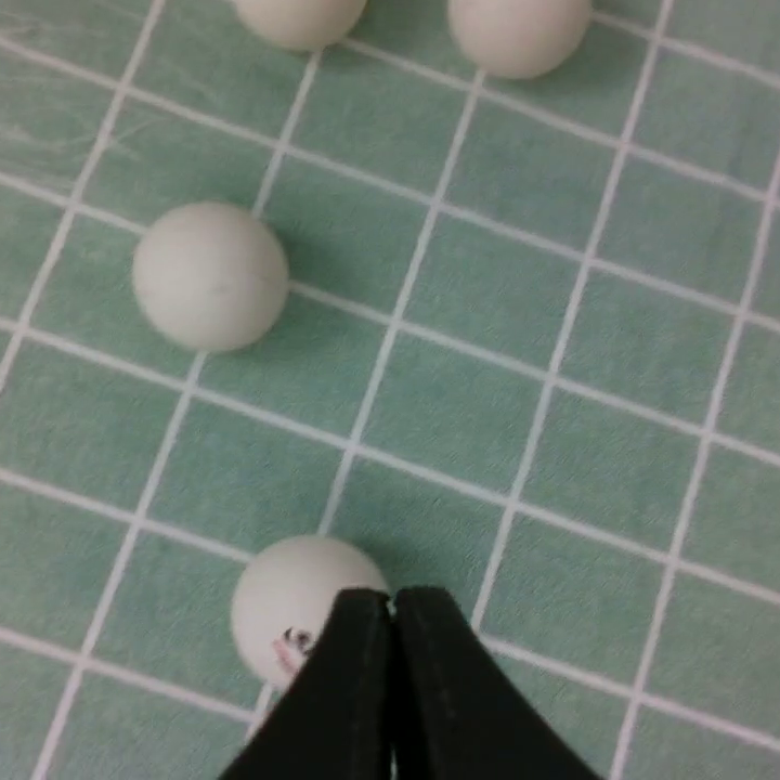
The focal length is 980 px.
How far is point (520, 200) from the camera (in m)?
0.267
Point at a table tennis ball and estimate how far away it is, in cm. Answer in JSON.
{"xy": [295, 577], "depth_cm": 23.4}
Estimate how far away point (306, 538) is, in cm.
24.6
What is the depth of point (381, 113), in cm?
26.8
